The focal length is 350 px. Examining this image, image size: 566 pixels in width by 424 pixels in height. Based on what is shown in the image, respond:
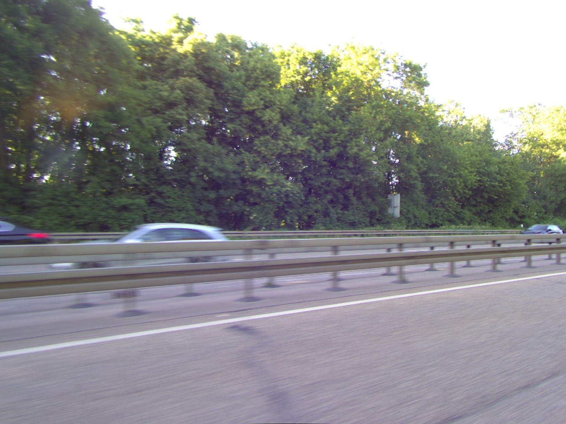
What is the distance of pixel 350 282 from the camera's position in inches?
318

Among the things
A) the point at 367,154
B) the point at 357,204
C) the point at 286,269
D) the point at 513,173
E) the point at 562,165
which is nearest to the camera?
the point at 286,269

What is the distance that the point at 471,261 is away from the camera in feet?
41.7

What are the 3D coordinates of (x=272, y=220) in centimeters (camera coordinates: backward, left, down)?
(-2458, 75, 60)

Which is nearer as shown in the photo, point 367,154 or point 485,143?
point 367,154

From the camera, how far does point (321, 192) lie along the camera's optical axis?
27307 millimetres

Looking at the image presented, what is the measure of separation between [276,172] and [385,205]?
10.7 metres

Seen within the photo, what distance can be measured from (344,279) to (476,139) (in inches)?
1610

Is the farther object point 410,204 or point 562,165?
point 562,165

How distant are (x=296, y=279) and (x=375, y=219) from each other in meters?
21.9

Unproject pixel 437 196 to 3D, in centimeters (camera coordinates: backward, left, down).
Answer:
(-3435, -1536, -148)

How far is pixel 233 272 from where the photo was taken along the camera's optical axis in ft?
19.6

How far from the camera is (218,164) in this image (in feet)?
72.9

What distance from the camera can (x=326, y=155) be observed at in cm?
2734

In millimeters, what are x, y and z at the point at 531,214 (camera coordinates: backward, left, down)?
(-42244, -30749, 293)

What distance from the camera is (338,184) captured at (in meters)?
29.2

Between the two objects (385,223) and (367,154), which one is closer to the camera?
(367,154)

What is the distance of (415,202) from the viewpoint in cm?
3312

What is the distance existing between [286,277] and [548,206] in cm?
4822

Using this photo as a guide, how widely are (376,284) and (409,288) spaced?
0.79m

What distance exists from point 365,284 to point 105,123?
15.0 m

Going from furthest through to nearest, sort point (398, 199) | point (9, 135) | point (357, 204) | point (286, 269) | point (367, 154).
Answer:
point (398, 199)
point (357, 204)
point (367, 154)
point (9, 135)
point (286, 269)

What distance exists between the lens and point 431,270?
33.3 feet
